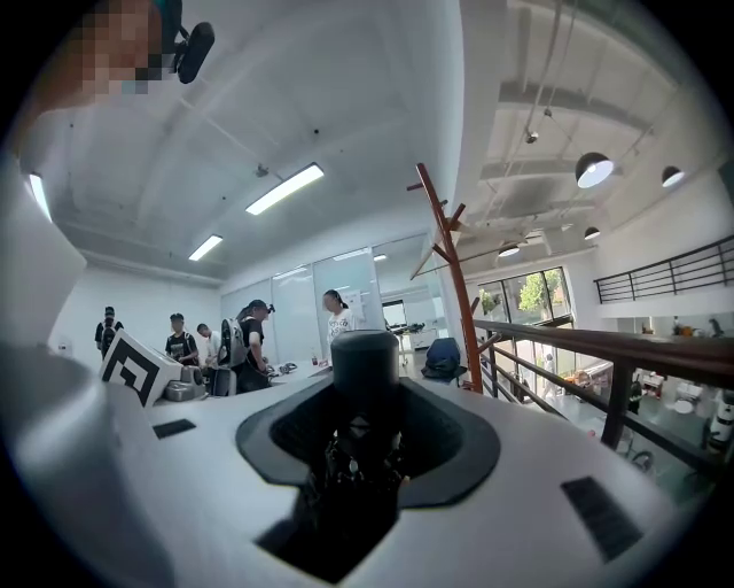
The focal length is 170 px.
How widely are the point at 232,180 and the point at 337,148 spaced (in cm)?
184.4

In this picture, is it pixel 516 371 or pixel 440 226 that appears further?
pixel 516 371

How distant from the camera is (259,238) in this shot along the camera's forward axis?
354.8 cm

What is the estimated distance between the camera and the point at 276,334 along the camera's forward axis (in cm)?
314.6

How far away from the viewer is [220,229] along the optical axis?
3.009 meters

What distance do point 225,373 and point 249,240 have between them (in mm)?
3473

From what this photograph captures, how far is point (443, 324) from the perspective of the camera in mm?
2470

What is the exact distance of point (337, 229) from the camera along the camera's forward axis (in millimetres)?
2941

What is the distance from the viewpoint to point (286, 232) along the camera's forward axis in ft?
11.101

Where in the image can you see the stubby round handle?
(365, 350)

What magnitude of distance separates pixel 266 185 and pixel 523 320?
7426 mm

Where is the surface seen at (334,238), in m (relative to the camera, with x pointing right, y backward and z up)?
(-0.607, -2.936, 0.962)

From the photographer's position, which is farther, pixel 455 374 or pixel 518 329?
pixel 455 374

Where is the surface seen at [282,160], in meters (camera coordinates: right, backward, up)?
(-1.297, -2.075, 2.000)

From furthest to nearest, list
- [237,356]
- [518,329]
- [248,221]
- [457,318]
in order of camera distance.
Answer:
[248,221] → [457,318] → [237,356] → [518,329]

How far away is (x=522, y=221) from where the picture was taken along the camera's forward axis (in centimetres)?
363.8

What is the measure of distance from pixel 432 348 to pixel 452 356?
31.2 cm

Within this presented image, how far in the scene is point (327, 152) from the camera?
6.878ft
